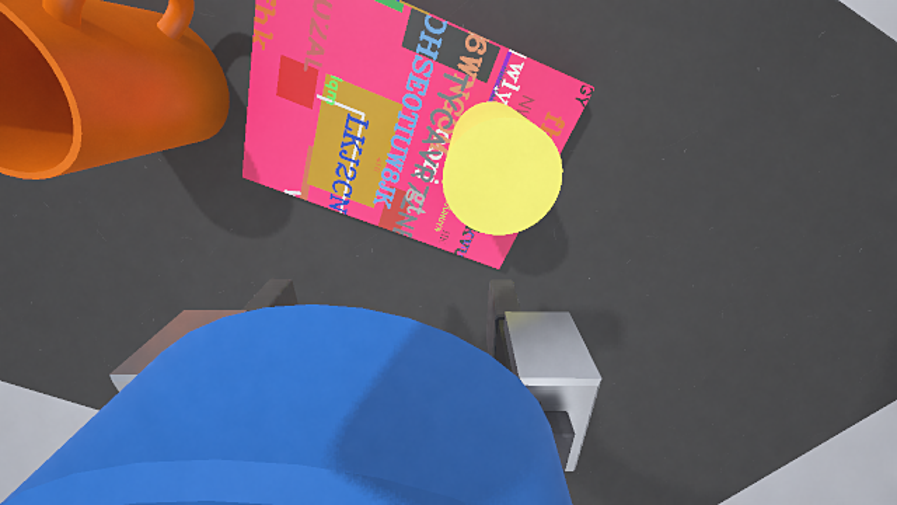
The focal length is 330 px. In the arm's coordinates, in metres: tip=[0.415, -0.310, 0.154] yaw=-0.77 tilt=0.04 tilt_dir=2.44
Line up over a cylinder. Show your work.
Cylinder: pixel (501, 170)
Spot straight below the gripper: (428, 198)
Offset right in the image ≈ 0.037 m
Offset up in the image ≈ 0.039 m
Image right, in the arm's axes = (cos(yaw), sin(yaw)) = (cos(-0.77), sin(-0.77)) = (0.718, -0.696)
Image up, in the arm's axes = (-sin(yaw), cos(yaw)) = (0.696, 0.718)
Move = offset right * image right + offset up * image up = 0.037 * (0.718, -0.696) + 0.039 * (0.696, 0.718) = (0.054, 0.002) m
Goal = tip + move = (0.415, -0.310) + (0.054, 0.002) = (0.469, -0.308) m
Distance to move = sqrt(0.054^2 + 0.002^2) = 0.054 m
Lined up already (within 0.02 m)? 0.054 >= 0.02, so no
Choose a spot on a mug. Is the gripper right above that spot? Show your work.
Mug: pixel (105, 84)
Spot straight below the gripper: (428, 198)
Offset right in the image ≈ -0.129 m
Offset up in the image ≈ 0.068 m
Image right, in the arm's axes = (cos(yaw), sin(yaw)) = (cos(-0.77), sin(-0.77)) = (0.718, -0.696)
Image up, in the arm's axes = (-sin(yaw), cos(yaw)) = (0.696, 0.718)
Move = offset right * image right + offset up * image up = -0.129 * (0.718, -0.696) + 0.068 * (0.696, 0.718) = (-0.045, 0.139) m
Goal = tip + move = (0.415, -0.310) + (-0.045, 0.139) = (0.370, -0.171) m
Distance to move = sqrt((-0.045)^2 + 0.139^2) = 0.146 m
Lined up (within 0.02 m)? 0.146 >= 0.02, so no
